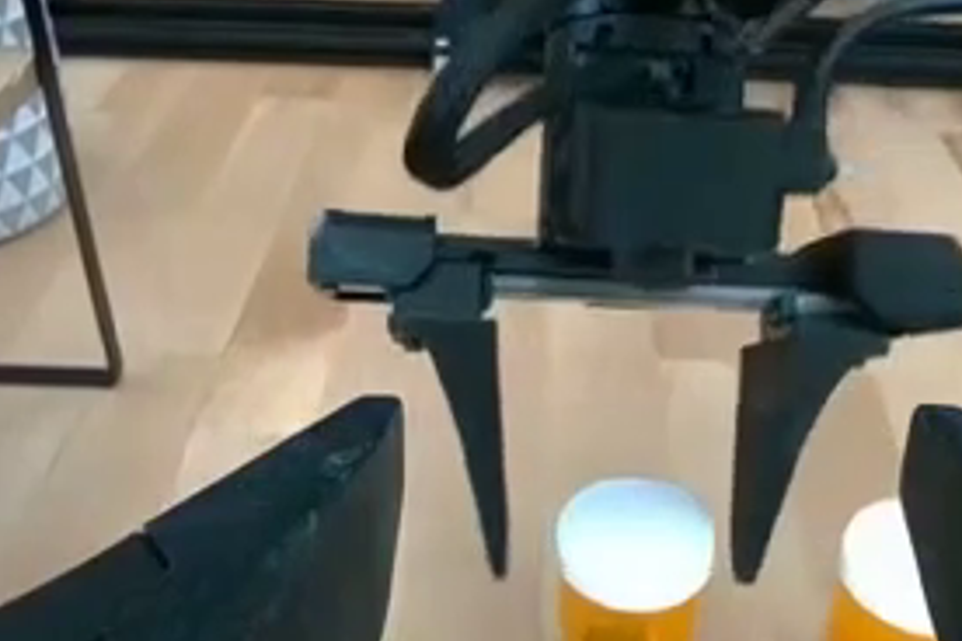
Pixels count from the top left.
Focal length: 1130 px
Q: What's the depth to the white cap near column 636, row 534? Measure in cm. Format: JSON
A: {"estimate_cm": 32.7}
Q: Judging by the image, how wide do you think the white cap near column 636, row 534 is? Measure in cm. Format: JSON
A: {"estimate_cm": 4.5}
